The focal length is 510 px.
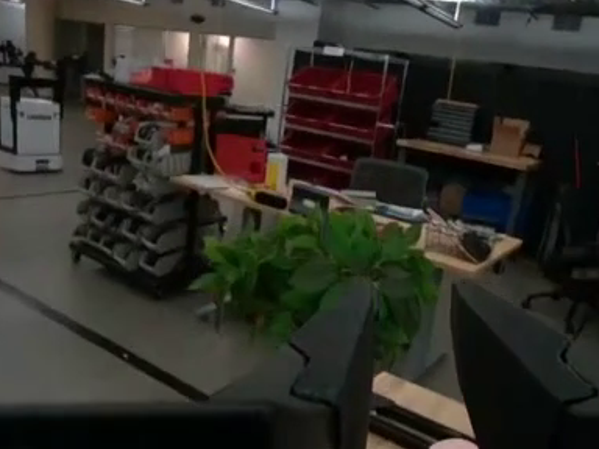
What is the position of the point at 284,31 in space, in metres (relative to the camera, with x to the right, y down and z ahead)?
(-0.138, -1.991, 5.255)

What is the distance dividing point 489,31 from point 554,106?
99.7 centimetres

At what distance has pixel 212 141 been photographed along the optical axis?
3.040m

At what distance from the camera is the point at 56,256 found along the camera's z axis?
3752 mm

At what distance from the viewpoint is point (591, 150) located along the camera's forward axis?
4082 mm

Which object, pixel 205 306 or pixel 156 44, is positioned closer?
pixel 205 306

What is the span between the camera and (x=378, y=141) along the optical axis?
4.557 meters

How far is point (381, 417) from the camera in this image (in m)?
0.869

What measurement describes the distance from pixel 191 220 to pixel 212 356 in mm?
938

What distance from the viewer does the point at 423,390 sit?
97.4 centimetres

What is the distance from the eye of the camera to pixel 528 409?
6.5 centimetres

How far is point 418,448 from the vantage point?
799 mm

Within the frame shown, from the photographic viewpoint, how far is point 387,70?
448.6 centimetres

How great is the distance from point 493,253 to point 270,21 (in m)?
3.975

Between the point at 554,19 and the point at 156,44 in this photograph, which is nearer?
the point at 554,19

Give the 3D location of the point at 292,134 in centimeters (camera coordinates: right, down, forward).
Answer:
(-5.2, -86.8, 493.7)

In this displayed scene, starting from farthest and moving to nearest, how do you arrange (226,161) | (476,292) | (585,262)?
(226,161) > (585,262) > (476,292)

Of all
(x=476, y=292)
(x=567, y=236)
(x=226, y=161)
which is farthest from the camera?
(x=567, y=236)

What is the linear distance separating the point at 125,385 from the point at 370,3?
13.698ft

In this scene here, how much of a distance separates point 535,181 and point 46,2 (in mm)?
5319

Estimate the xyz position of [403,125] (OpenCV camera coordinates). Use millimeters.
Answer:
(1004, -953, 4767)

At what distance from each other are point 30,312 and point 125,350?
681 mm
